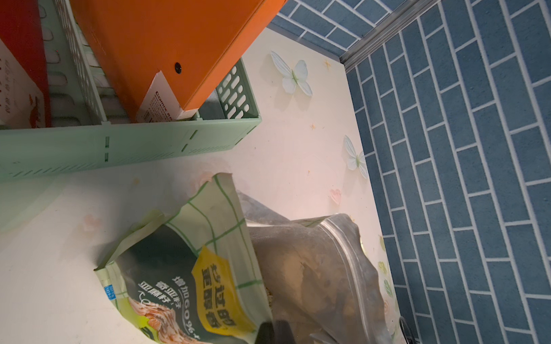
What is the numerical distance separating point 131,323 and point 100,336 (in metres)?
0.035

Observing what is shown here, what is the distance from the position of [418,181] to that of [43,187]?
65.1 centimetres

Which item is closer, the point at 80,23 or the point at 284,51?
the point at 80,23

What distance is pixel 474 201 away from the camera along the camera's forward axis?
46.2 centimetres

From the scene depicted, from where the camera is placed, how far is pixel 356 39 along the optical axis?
624 mm

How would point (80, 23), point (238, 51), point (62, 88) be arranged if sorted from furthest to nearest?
1. point (80, 23)
2. point (62, 88)
3. point (238, 51)

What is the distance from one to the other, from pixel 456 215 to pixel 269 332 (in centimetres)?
57.3

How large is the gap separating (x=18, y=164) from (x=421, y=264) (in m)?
0.698

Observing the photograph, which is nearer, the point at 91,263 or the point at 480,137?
the point at 91,263

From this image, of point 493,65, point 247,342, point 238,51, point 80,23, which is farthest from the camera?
point 493,65

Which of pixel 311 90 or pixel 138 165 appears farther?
pixel 311 90

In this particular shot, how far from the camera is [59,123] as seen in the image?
9.28 inches

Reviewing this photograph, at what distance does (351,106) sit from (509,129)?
1.016ft

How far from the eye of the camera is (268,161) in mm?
395

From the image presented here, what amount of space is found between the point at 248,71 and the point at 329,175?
24.8 cm

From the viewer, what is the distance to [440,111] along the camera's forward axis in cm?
51.1

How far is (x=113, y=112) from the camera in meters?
0.271

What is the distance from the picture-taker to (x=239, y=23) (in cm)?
15.8

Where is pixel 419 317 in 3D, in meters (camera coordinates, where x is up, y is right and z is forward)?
(-0.341, 0.360, 0.539)

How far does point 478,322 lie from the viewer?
45.2 cm

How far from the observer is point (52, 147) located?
180 millimetres

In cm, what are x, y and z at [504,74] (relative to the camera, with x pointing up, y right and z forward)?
(16.5, 41.9, 43.5)

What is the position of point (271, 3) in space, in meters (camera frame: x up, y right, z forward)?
(0.095, -0.002, 0.148)
